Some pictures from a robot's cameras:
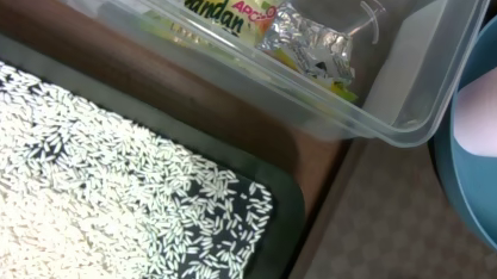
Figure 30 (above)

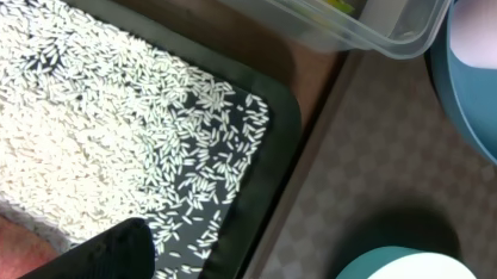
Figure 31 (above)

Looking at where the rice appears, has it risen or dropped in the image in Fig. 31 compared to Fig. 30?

risen

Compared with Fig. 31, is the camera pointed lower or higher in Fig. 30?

higher

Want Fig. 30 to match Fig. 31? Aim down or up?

down

